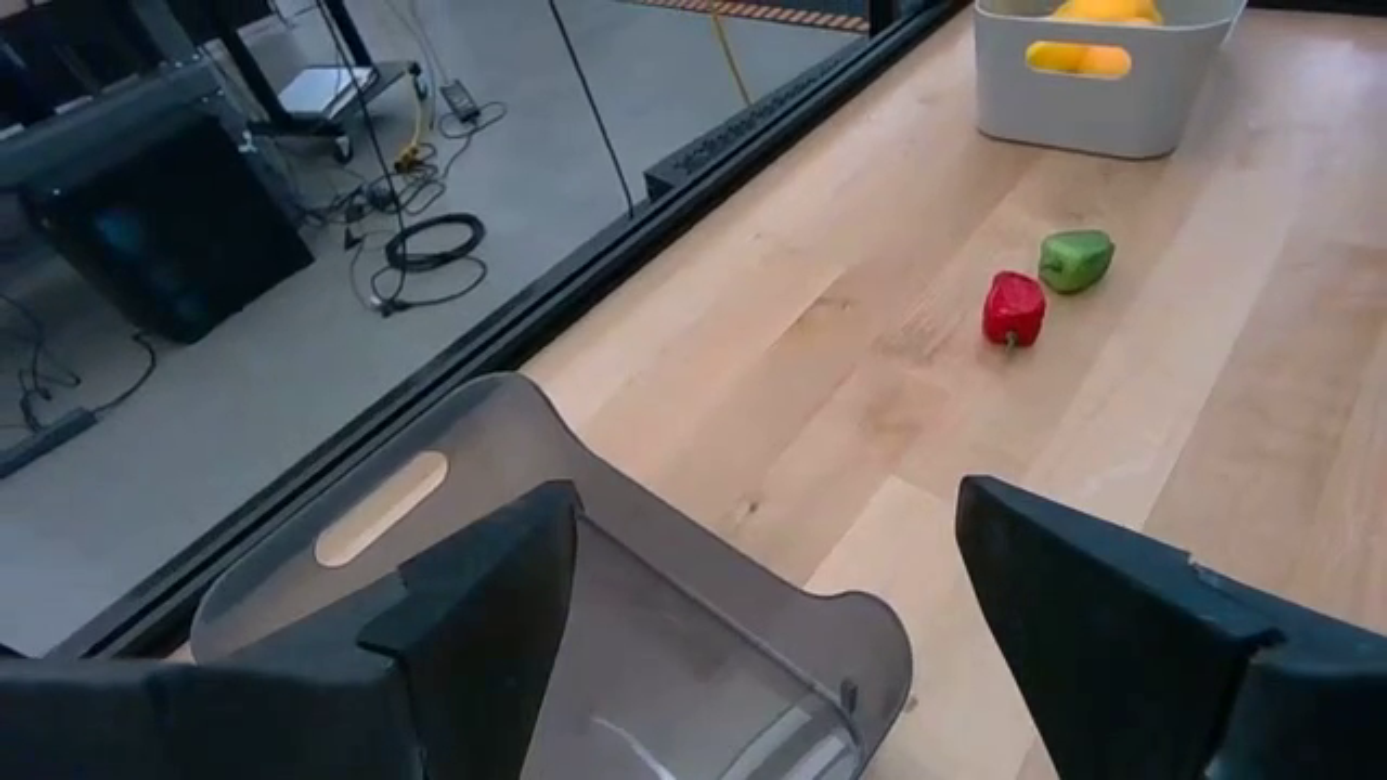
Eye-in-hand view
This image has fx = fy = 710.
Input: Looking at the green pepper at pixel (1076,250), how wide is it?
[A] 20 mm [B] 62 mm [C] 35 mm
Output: [C]
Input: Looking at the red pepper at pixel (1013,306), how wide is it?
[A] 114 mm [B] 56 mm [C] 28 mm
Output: [C]
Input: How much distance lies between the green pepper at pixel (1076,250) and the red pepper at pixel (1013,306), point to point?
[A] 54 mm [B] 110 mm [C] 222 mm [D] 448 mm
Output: [A]
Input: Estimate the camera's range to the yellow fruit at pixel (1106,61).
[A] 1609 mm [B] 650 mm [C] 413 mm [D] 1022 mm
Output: [C]
